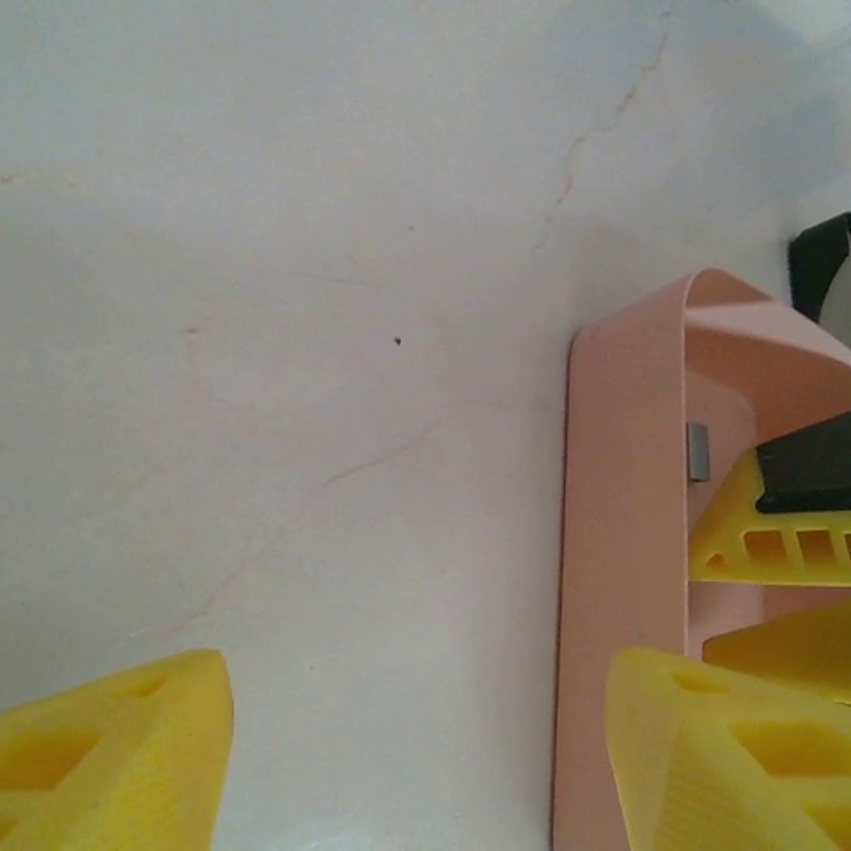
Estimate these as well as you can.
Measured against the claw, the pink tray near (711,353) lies right.
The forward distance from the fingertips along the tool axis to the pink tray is 6.5 in.
